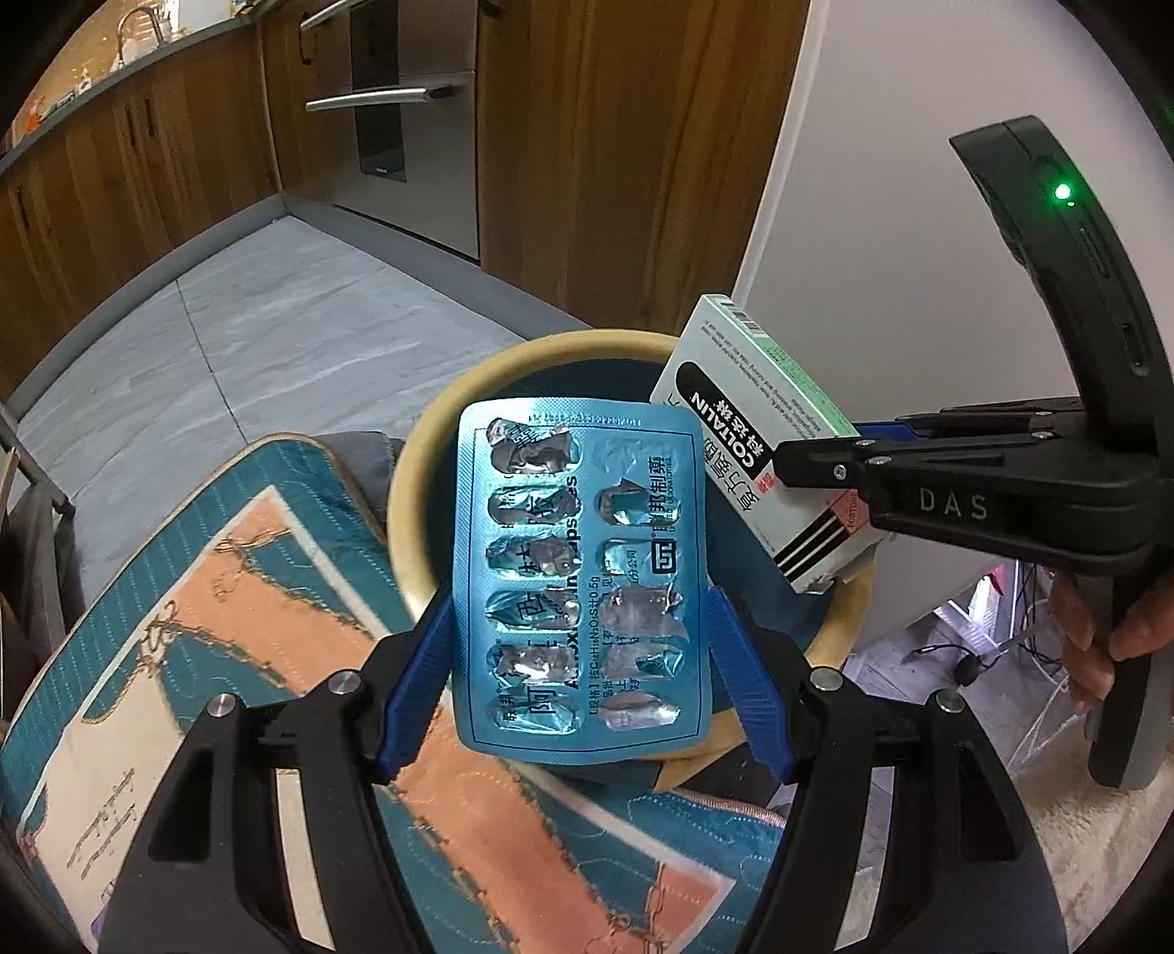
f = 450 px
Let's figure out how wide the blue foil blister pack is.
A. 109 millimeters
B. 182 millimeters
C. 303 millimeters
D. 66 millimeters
D. 66 millimeters
